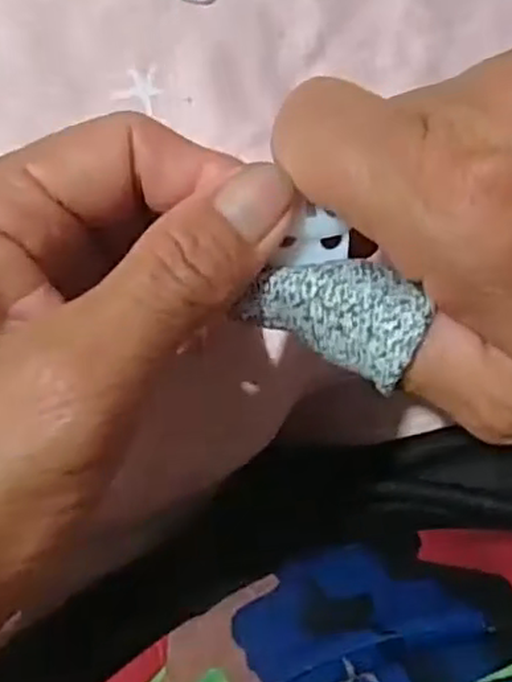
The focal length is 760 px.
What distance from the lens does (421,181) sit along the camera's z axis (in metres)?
0.130

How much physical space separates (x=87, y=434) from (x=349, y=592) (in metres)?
0.112

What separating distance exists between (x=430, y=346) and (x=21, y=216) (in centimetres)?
8.7

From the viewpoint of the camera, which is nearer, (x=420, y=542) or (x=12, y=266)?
(x=12, y=266)

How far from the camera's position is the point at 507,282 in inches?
5.16

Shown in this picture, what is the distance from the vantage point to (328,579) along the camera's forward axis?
8.74 inches

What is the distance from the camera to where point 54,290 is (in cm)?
15.8

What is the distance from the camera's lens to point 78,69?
22.3 centimetres

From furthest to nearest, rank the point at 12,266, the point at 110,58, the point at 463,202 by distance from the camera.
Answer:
the point at 110,58 → the point at 12,266 → the point at 463,202

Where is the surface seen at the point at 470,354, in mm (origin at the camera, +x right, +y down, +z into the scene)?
(42, 2, 151)

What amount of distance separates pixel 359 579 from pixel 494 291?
0.379ft

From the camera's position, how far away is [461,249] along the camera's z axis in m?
0.130

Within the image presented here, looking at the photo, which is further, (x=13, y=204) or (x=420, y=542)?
(x=420, y=542)

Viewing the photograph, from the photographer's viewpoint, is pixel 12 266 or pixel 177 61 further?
pixel 177 61

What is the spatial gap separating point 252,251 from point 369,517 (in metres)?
0.156

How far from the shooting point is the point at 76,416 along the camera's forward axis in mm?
133

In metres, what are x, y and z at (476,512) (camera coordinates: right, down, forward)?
(0.078, 0.060, 0.280)

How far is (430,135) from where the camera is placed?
0.132 metres

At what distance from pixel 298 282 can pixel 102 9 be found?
0.124 m

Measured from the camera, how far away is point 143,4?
8.85 inches

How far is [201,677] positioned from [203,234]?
122mm

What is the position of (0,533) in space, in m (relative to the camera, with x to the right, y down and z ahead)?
(-0.045, 0.033, 0.137)

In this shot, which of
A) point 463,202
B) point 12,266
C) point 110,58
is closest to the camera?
point 463,202
